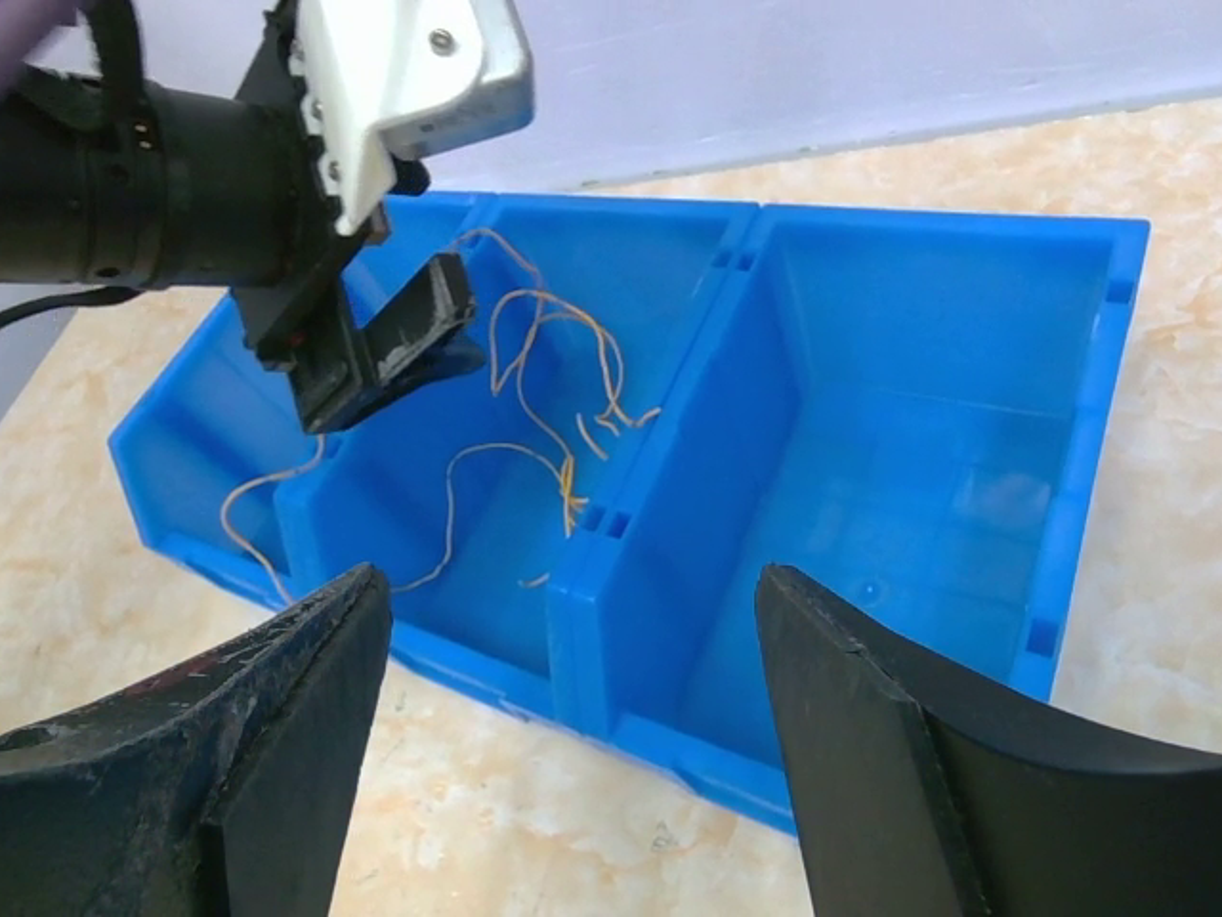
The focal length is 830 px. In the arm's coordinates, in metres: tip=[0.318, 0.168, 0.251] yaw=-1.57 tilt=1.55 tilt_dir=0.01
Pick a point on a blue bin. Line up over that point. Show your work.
Blue bin: at (869, 348)
Going straight down, the gripper lands at: (786, 873)
Offset right in the image: about 0.080 m
Offset up in the image: about 0.221 m
Image right, in the arm's axes = (cos(yaw), sin(yaw)) = (cos(-1.57), sin(-1.57)) = (0.001, -1.000)
Image up, in the arm's axes = (-sin(yaw), cos(yaw)) = (1.000, 0.001)
Move = offset right * image right + offset up * image up = 0.080 * (0.001, -1.000) + 0.221 * (1.000, 0.001) = (0.221, -0.080) m
New position = tip + move = (0.318, 0.168) + (0.221, -0.080) = (0.539, 0.088) m
Distance to move = sqrt(0.221^2 + (-0.080)^2) = 0.235 m
Lined up before moving (within 0.02 m)? 0.235 >= 0.02, so no
